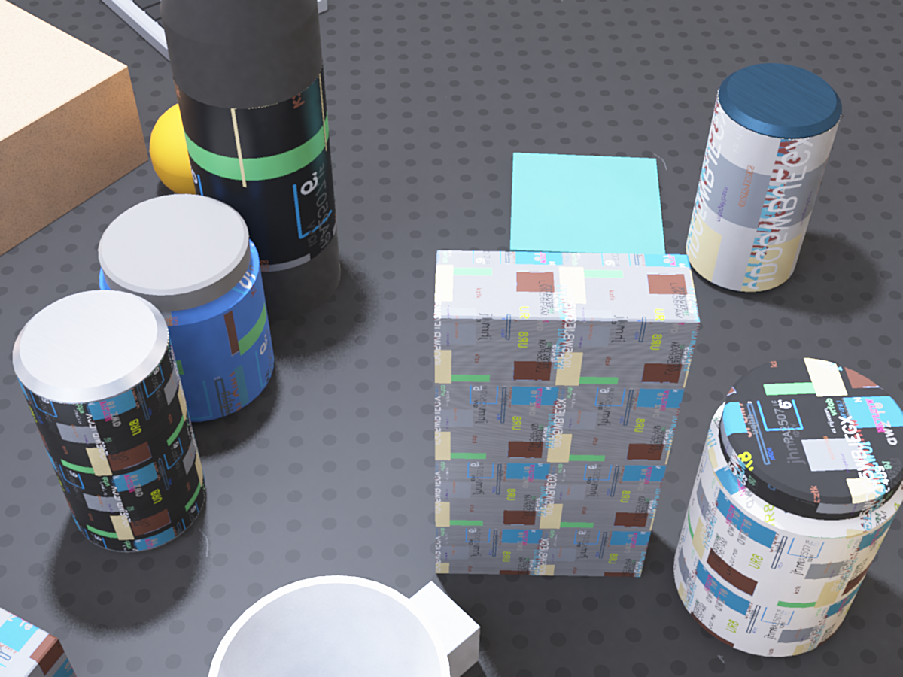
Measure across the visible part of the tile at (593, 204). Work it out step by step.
True size ≈ 9.4 cm
Opposite edges: (512, 202), (660, 206)
Size in the image = √((660 - 512)² + (206 - 202)²) = 148 px
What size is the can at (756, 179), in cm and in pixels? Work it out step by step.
True size ≈ 13.2 cm
Opposite edges: (723, 288), (791, 66)
Size in the image = √((791 - 723)² + (288 - 66)²) = 232 px
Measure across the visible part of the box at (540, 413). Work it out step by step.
True size ≈ 9.8 cm
Opposite edges: (435, 412), (677, 416)
Size in the image = √((677 - 435)² + (416 - 412)²) = 242 px
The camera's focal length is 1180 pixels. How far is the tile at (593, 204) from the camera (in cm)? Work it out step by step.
Depth = focal length · true size / size in the image = 1180 · 9.4 / 148 = 74.9 cm
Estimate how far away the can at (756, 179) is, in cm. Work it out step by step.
Depth = focal length · true size / size in the image = 1180 · 13.2 / 232 = 67.1 cm
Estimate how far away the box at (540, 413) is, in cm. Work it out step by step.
Depth = focal length · true size / size in the image = 1180 · 9.8 / 242 = 47.8 cm
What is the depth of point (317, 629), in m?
0.488
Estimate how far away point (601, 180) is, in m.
0.765
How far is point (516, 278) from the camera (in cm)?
45.2
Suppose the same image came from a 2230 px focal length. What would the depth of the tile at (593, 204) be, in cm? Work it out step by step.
Depth = focal length · true size / size in the image = 2230 · 9.4 / 148 = 141.6 cm
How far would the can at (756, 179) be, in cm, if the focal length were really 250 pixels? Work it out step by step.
Depth = focal length · true size / size in the image = 250 · 13.2 / 232 = 14.2 cm
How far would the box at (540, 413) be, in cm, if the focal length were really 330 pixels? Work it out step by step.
Depth = focal length · true size / size in the image = 330 · 9.8 / 242 = 13.4 cm
